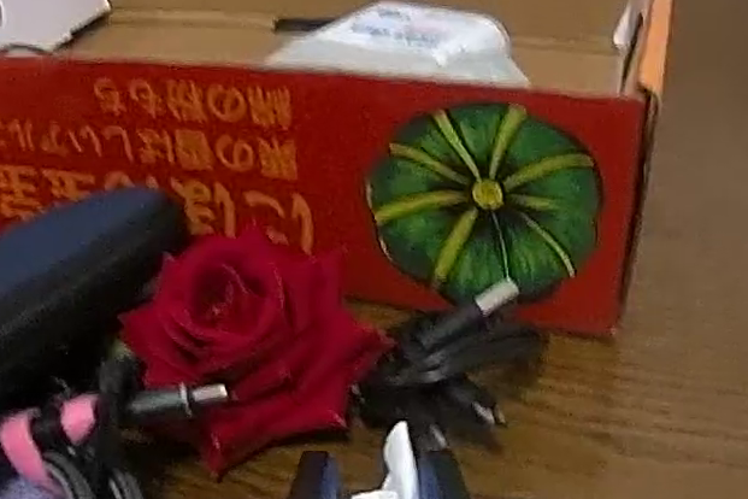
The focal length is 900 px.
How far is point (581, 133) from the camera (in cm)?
20.5
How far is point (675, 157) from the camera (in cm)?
32.9
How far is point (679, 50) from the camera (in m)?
0.43
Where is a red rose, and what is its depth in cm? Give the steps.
Position in the image: (243, 312)
Edge pixels: (197, 240), (308, 433)
Span in the image = √((308 - 197)² + (433 - 240)²) = 223 px
Real span ≈ 5.3 cm
Depth = focal length × real span / span in the image = 900 × 5.3 / 223 = 21.4 cm
